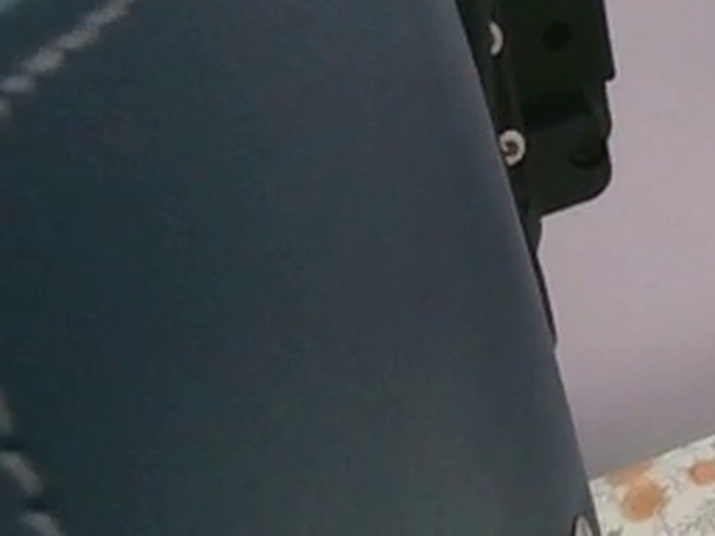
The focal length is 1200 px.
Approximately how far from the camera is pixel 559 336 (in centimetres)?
70.4

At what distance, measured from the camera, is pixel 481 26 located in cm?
19.0

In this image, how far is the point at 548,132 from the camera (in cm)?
22.9

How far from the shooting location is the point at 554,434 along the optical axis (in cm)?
12.9

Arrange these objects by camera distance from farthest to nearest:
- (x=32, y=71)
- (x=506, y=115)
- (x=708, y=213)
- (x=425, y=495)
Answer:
1. (x=708, y=213)
2. (x=506, y=115)
3. (x=425, y=495)
4. (x=32, y=71)

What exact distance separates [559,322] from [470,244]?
1.972ft

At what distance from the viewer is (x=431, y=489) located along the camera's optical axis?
9.9cm

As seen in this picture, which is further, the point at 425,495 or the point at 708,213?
the point at 708,213

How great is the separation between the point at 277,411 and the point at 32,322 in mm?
23

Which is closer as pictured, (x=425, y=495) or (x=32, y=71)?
(x=32, y=71)

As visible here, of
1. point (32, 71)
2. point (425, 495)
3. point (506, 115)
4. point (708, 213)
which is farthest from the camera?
point (708, 213)

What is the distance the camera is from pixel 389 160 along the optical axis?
0.307ft

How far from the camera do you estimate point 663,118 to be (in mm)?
628

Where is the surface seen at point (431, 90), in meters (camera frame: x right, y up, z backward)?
(0.006, 0.015, -0.102)

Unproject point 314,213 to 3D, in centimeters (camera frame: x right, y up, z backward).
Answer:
(-0.2, 0.3, -8.2)

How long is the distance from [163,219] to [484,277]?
5.0cm

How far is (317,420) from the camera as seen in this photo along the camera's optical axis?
0.081 metres

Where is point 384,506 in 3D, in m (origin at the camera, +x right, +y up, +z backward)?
(0.002, -0.018, -0.089)

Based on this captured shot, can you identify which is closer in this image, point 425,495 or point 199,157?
point 199,157

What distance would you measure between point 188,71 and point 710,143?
59.8 cm

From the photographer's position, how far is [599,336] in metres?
0.701

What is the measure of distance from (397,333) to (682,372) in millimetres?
648

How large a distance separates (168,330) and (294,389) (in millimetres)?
14
